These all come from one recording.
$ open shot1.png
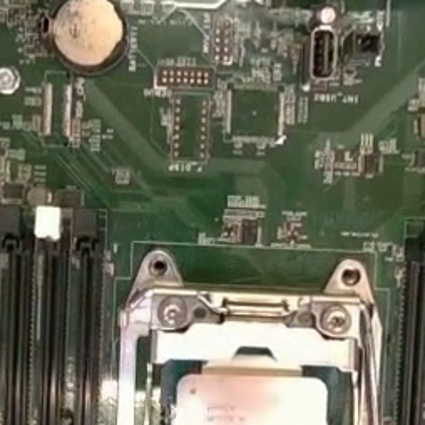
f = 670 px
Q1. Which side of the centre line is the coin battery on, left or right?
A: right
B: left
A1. B

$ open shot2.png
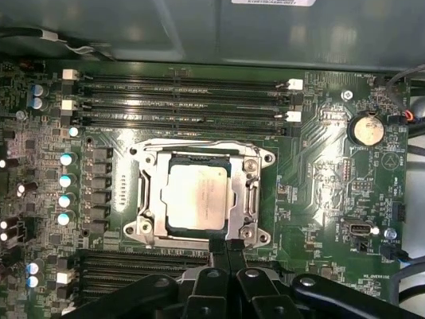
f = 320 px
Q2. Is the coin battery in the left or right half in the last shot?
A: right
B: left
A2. A

